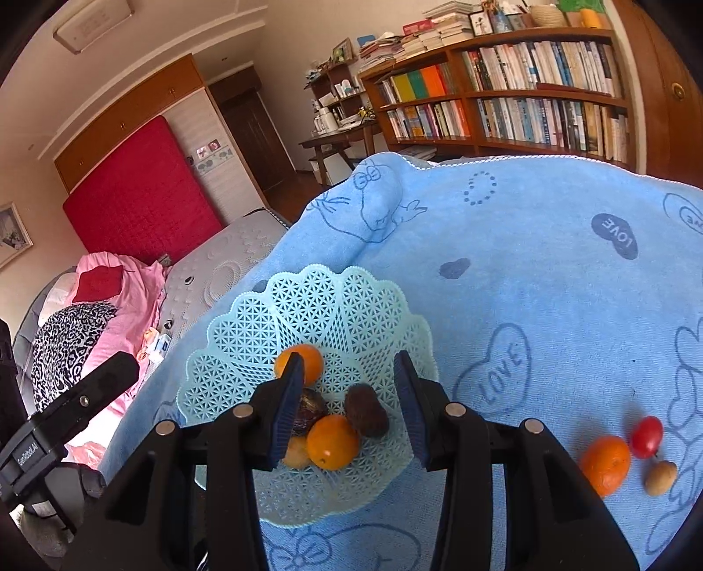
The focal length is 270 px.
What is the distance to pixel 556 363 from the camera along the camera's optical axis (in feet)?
0.509

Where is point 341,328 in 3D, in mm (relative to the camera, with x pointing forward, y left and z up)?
(249, 7, -37)

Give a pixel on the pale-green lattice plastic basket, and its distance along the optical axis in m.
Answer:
[246,325], 0.261 m

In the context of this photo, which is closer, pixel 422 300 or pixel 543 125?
pixel 422 300

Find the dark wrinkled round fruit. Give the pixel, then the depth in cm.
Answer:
(366, 416), 15.8 cm

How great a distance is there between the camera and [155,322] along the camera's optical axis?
1.347 meters

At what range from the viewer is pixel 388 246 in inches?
12.81

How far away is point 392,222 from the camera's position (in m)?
0.357

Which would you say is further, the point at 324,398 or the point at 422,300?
the point at 422,300

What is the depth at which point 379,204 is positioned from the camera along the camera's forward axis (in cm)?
33.9

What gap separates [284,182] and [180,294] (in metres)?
3.718

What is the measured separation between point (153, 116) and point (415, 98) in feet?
9.993

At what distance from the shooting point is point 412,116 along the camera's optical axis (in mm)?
1449

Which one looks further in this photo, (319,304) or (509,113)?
(509,113)

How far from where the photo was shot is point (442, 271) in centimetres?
26.9

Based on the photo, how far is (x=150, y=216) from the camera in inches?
95.74

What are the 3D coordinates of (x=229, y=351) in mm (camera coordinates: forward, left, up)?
(249, 121, -63)

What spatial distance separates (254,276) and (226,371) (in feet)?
0.383

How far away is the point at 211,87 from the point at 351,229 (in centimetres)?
530.7
